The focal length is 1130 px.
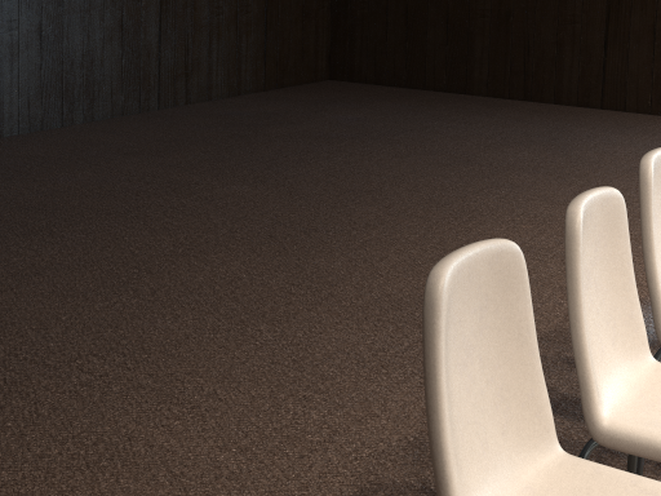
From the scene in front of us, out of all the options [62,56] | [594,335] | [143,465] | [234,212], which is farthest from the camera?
[62,56]

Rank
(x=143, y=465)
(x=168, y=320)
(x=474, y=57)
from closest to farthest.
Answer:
(x=143, y=465) < (x=168, y=320) < (x=474, y=57)

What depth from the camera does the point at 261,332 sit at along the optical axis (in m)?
4.23

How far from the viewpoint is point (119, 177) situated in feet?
21.8

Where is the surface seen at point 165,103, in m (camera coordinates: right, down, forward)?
(-1.34, -1.17, 9.16)

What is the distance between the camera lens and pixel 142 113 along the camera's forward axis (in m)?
8.92

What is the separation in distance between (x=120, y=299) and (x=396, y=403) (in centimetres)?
137

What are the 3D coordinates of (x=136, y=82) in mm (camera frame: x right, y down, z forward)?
(-1531, -1296, 8797)

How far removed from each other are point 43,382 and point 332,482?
1.09m

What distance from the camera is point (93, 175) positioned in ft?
21.9

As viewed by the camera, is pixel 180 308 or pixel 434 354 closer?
pixel 434 354

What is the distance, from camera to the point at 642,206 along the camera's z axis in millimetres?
2924

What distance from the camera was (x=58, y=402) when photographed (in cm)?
358

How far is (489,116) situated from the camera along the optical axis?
9285 millimetres

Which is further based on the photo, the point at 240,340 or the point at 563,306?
the point at 563,306

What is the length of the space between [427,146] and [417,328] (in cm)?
373

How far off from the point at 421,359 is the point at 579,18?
6.50 metres

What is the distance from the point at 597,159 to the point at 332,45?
164 inches

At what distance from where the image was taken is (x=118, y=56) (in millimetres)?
8559

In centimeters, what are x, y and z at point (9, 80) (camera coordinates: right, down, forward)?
(-222, -114, 768)

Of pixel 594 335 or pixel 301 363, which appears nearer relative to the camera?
pixel 594 335

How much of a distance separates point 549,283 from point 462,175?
2.18 m

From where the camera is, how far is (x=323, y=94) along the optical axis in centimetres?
1022
